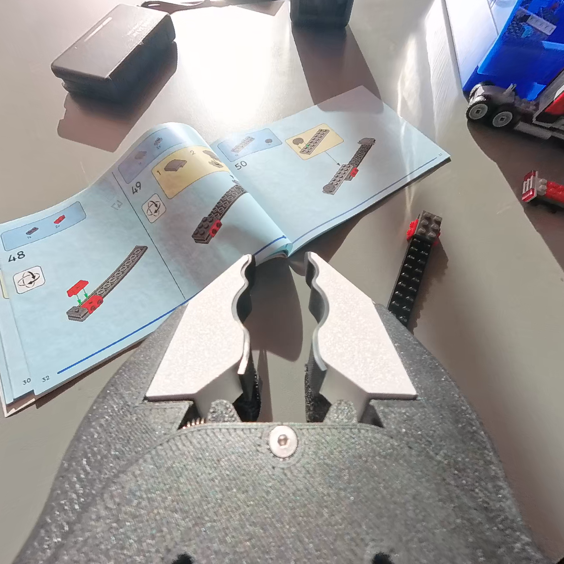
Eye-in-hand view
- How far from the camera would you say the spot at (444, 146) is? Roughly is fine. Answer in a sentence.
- The spot at (444, 146) has a depth from the camera of 23cm.
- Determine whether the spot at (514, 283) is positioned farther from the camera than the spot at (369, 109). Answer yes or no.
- No
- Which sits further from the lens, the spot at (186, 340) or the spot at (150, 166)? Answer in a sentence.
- Out of the spot at (150, 166) and the spot at (186, 340), the one further from the camera is the spot at (150, 166).
